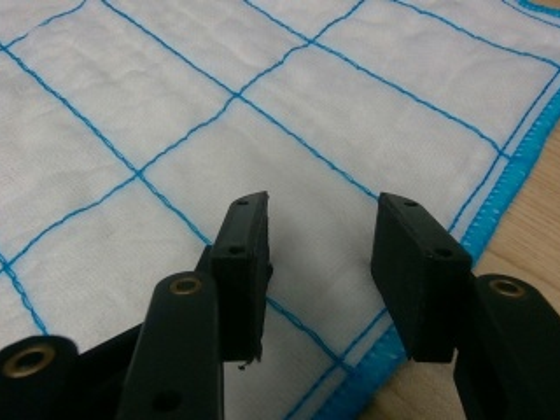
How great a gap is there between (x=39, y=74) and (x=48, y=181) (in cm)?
5.7

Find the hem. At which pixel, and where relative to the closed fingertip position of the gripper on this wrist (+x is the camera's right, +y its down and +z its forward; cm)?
[517, 167], offset (7.2, -2.1, 1.8)

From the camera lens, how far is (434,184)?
0.127 metres

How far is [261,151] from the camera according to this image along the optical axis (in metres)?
0.135

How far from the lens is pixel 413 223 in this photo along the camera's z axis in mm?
78

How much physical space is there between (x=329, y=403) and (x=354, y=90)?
0.112m

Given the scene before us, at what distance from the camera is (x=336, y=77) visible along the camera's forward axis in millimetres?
154

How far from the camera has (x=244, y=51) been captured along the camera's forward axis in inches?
6.38

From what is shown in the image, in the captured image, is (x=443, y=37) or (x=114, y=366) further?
(x=443, y=37)

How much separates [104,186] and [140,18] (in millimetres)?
93

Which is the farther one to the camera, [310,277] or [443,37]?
[443,37]

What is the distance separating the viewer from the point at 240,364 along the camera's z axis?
0.100 m

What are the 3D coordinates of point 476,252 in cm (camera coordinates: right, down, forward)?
(6.0, 1.3, 11.4)

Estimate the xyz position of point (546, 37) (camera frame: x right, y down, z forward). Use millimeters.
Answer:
(118, -76, 165)

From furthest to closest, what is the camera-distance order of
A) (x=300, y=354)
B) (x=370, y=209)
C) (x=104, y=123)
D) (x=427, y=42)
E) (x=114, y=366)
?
(x=427, y=42) → (x=104, y=123) → (x=370, y=209) → (x=300, y=354) → (x=114, y=366)

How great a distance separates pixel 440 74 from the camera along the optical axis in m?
0.154

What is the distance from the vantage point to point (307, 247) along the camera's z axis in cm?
11.6

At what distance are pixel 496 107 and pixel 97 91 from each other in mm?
156
